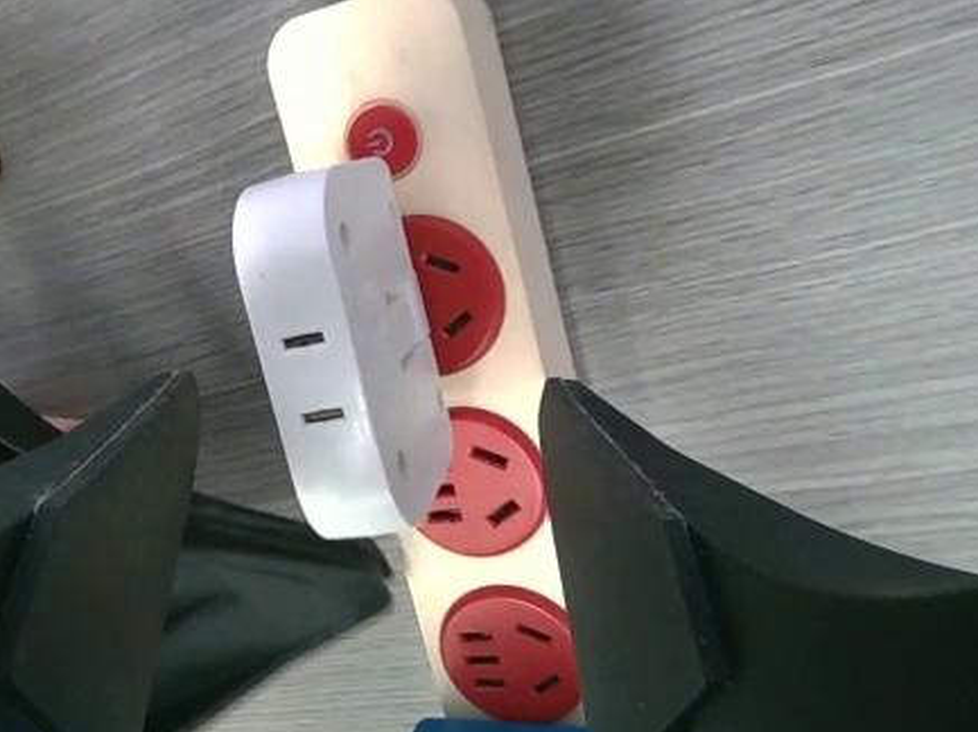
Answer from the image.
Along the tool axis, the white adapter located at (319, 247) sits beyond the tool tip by 1.1cm.
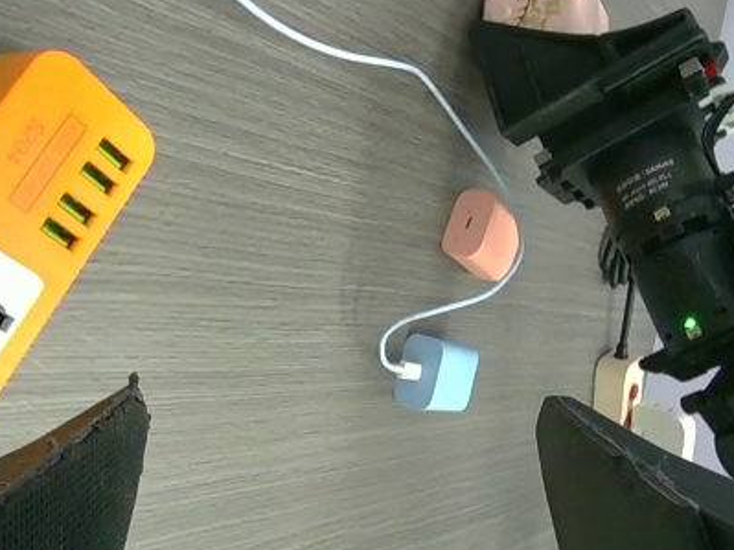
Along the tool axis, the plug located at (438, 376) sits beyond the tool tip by 15.4cm.
